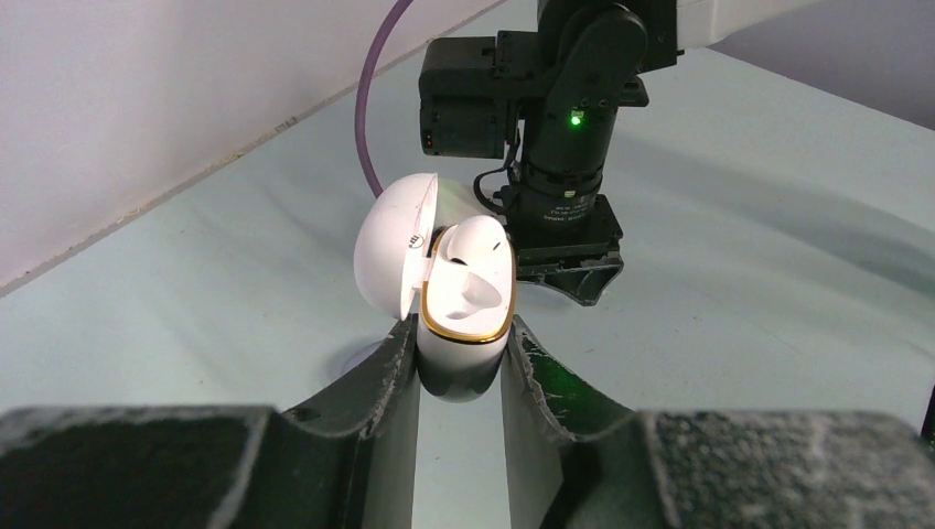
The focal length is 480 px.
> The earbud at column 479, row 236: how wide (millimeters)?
12 millimeters.
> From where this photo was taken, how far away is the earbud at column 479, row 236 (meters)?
0.128 meters.
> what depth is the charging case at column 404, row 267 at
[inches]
4.1 inches.
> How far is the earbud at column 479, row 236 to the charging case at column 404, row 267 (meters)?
0.031 meters.
